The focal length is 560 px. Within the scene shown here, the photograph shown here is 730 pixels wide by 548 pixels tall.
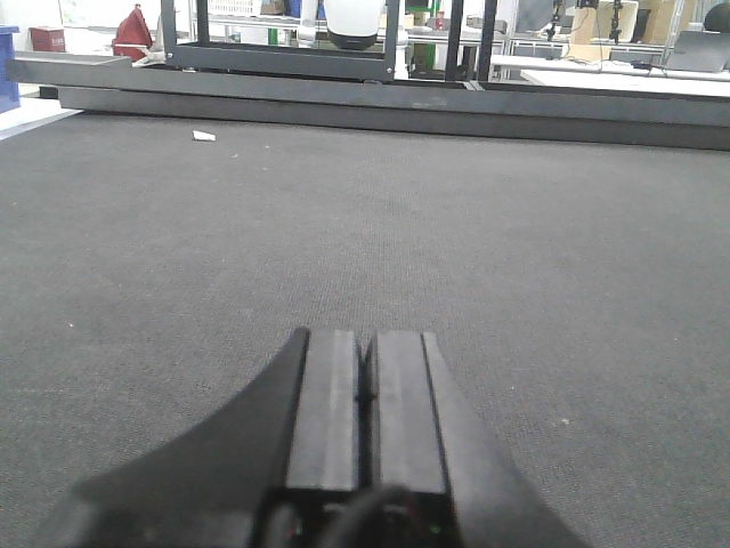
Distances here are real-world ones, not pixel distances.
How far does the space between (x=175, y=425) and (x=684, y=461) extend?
26.0 centimetres

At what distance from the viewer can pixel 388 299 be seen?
1.409 feet

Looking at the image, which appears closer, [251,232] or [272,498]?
[272,498]

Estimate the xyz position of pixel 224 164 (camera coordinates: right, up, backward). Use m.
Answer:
(-0.167, 0.109, -0.740)

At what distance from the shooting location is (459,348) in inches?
14.74

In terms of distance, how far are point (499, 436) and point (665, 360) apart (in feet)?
0.493

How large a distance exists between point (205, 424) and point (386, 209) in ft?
1.777

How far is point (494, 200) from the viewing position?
66.4cm

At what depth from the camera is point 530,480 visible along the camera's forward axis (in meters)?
0.283

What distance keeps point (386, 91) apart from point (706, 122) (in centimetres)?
53.3

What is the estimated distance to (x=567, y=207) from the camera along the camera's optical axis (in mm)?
655

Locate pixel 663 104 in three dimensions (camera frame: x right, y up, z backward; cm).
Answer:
(51.3, 23.7, -94.2)

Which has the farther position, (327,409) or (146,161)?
(146,161)

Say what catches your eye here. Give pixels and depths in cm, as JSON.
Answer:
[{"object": "small white scrap", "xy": [202, 136], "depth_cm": 85.9}]

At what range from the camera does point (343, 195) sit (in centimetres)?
65.1

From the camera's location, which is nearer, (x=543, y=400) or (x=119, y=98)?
(x=543, y=400)

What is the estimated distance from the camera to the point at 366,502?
7.4 centimetres

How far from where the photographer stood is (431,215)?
1.991 feet
